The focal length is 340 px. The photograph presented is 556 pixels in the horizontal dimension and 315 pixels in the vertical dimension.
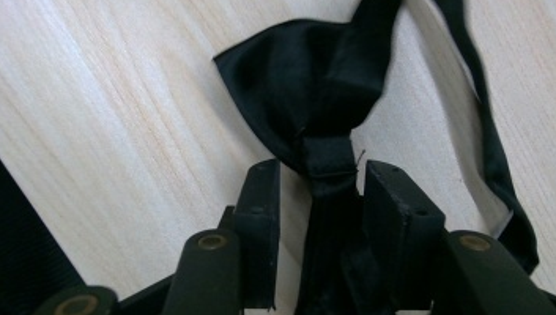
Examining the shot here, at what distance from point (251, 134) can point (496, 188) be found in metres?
0.09

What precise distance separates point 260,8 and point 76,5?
61mm

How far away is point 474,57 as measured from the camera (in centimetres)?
12.1

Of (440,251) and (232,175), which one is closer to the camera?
(440,251)

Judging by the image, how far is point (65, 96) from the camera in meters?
0.12

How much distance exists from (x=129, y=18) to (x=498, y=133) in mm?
137

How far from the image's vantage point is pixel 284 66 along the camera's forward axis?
9.1 cm

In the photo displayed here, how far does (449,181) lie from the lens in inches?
4.85

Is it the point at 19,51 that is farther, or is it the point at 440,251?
the point at 19,51

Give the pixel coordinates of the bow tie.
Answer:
(306, 73)

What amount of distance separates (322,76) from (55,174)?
0.315 feet

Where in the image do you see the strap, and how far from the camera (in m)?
[487,112], 0.122 m

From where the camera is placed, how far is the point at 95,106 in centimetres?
11.9

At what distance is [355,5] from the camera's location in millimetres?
105

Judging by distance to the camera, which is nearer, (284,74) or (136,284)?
(284,74)

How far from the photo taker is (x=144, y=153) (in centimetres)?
12.0

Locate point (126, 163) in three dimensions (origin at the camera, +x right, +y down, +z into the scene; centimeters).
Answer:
(-5.2, 0.2, 12.0)

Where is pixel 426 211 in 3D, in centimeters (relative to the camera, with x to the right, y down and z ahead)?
(3.2, 1.2, 7.1)

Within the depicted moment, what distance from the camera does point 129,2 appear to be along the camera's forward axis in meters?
0.12
